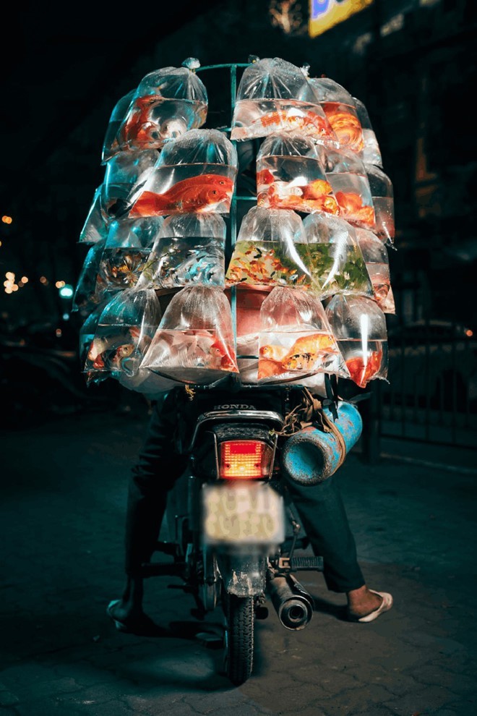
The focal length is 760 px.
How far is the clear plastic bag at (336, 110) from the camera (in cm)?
356.4
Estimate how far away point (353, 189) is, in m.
3.443
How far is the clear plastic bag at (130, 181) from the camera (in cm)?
352.1
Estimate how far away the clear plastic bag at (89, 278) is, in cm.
383.0
